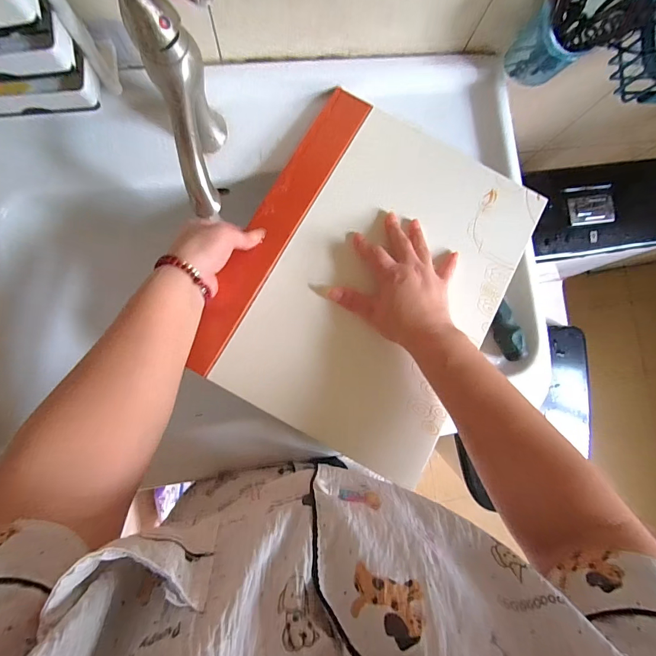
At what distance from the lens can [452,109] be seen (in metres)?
0.462

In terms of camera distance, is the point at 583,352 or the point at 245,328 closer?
the point at 245,328

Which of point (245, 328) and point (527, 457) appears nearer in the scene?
point (527, 457)

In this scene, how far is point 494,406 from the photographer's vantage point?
303mm

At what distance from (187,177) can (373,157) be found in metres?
0.230

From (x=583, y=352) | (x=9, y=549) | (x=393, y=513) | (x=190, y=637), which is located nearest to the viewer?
(x=190, y=637)

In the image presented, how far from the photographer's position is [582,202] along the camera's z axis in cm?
61.5

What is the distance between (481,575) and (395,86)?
0.512 meters

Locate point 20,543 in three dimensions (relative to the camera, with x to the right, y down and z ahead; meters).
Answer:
(-0.158, 0.111, 0.187)

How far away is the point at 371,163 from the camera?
0.446 meters

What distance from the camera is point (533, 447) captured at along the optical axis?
0.279 meters

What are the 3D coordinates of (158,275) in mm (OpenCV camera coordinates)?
(-145, -45, 312)

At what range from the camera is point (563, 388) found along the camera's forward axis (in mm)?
936

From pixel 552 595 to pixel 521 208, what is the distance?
39.8 cm

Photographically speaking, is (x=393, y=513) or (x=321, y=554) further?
(x=393, y=513)

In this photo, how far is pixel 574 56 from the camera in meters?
0.411

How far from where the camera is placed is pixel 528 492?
0.907 ft

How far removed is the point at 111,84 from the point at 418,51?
355mm

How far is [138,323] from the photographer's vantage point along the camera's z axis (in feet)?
0.960

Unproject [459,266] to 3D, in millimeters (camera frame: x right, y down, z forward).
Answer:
(155, -72, 427)

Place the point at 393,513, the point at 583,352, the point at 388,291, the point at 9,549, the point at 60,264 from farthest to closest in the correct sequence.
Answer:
the point at 583,352
the point at 60,264
the point at 388,291
the point at 393,513
the point at 9,549

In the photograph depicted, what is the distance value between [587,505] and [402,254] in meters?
0.261

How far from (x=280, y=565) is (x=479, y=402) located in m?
0.202
